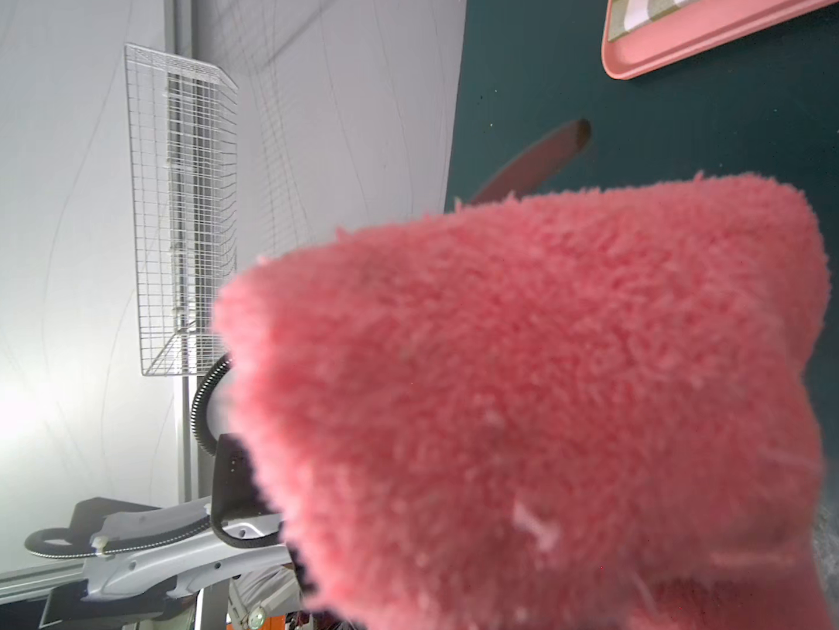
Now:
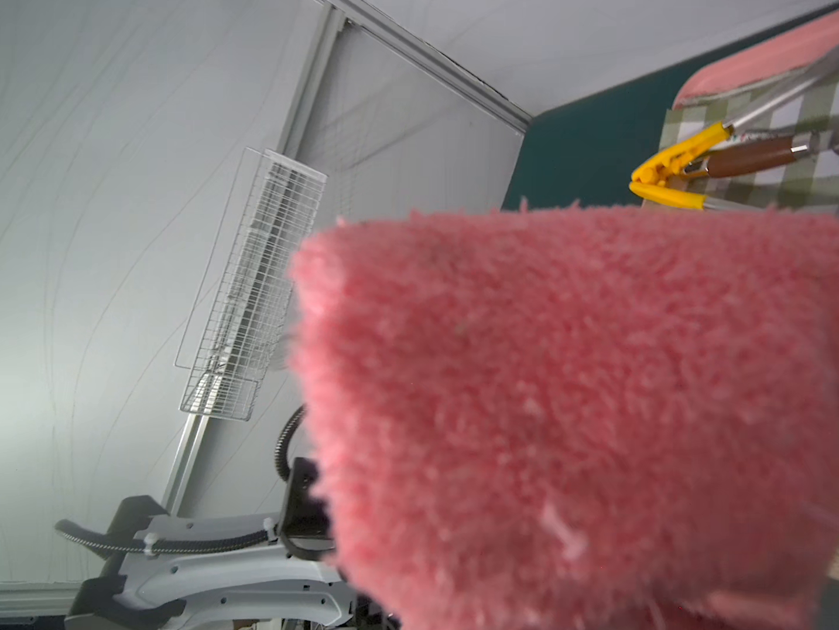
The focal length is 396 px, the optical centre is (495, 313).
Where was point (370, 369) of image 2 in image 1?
moved
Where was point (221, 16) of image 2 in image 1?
out of view
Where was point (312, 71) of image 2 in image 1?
out of view
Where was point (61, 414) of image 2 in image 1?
[45, 403]
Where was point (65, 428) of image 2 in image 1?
[55, 415]
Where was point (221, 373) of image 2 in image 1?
[193, 332]
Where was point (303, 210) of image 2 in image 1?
[224, 126]
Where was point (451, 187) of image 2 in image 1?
[394, 66]
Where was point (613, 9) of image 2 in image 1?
out of view
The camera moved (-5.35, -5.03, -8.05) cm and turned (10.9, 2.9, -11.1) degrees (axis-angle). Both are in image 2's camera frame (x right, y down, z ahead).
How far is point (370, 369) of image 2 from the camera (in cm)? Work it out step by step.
In image 1: it moved, so can't triangulate
Depth ≈ 5.0 cm
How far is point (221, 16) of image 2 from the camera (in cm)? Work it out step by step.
In image 1: out of view, so can't triangulate
Depth ≈ 61.4 cm
